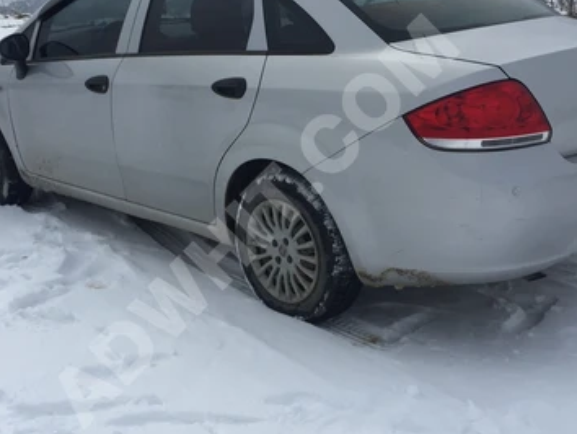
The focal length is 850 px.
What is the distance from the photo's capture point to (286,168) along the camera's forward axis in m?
3.70

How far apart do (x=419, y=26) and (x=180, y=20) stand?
129 cm

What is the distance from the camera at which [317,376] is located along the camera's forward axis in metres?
3.42

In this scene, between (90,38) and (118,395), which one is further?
(90,38)

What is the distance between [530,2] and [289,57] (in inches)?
52.2

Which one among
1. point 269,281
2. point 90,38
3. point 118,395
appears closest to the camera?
point 118,395

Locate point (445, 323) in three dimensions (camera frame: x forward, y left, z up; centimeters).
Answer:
(393, -72, -49)

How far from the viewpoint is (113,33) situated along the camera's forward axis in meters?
4.56

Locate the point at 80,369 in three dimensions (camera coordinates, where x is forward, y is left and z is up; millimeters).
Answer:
(3480, 859, -630)

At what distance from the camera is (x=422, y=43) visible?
3.41m

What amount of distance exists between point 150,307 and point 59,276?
599 mm

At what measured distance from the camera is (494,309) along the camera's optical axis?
4.05 meters

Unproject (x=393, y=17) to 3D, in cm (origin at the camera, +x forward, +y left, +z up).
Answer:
(359, -44, 84)

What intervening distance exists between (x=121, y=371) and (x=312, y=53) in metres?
1.55

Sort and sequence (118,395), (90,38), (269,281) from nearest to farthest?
(118,395) → (269,281) → (90,38)

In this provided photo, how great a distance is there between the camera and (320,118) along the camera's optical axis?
3472mm

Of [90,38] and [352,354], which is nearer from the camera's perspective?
[352,354]

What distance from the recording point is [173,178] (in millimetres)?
4208

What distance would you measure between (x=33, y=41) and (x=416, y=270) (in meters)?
3.01

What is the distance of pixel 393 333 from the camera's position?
383 cm

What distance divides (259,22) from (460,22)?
0.88 metres

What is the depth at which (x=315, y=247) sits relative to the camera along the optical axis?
365cm
